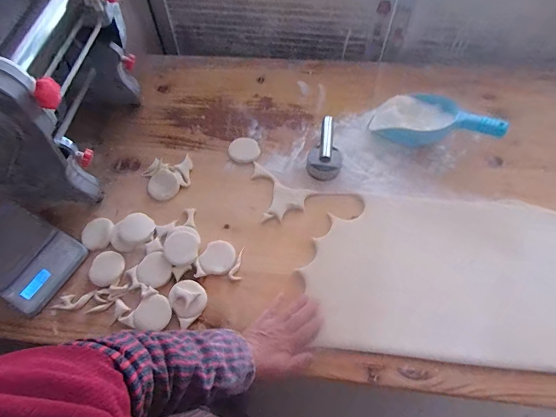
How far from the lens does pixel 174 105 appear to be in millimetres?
919

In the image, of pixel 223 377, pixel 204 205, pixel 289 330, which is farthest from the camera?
pixel 204 205

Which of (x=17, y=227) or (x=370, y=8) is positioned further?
(x=370, y=8)

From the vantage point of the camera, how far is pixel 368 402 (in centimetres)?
160.7

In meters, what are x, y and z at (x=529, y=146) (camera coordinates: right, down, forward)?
(0.569, -0.141, 0.861)

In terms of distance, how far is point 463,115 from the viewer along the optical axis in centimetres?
77.2

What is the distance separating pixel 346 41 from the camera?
1070 millimetres

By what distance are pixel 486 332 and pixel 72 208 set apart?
2.743 feet

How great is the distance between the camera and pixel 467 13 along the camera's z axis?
96.2 cm

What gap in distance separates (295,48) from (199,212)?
0.64m

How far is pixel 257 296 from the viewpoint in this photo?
690mm

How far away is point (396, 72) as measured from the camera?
0.98m

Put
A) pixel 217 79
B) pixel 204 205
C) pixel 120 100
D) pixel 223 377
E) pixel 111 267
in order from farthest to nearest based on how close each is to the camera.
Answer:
pixel 217 79 > pixel 120 100 > pixel 204 205 > pixel 111 267 > pixel 223 377

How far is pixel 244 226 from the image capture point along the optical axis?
75.9 centimetres

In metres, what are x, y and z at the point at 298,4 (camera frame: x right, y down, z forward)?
(0.057, -0.580, 1.034)

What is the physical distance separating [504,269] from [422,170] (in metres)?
0.26

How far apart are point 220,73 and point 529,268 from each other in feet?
2.75

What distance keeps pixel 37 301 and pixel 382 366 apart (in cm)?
65.3

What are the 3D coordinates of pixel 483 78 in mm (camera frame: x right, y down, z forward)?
(521, -329, 957)

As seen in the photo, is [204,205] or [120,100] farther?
[120,100]

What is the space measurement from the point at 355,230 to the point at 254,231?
0.676ft

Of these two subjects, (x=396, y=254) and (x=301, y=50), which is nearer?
(x=396, y=254)

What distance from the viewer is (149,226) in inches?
28.94
